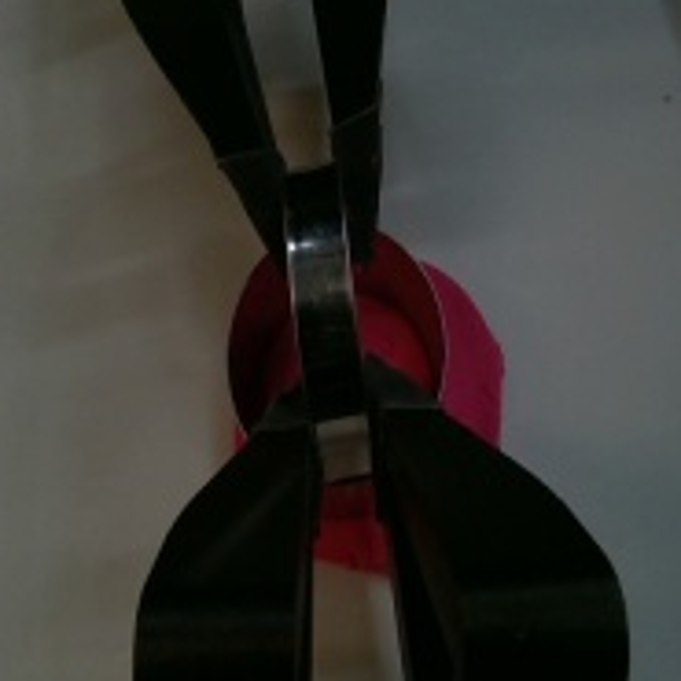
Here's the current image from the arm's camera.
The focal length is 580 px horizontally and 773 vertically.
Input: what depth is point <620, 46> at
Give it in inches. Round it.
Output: ~7 inches
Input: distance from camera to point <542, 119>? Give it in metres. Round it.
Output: ~0.18 metres
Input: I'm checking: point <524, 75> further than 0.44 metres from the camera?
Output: nope
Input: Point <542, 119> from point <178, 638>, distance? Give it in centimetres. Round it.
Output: ~15 centimetres
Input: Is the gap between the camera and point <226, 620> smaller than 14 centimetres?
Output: yep
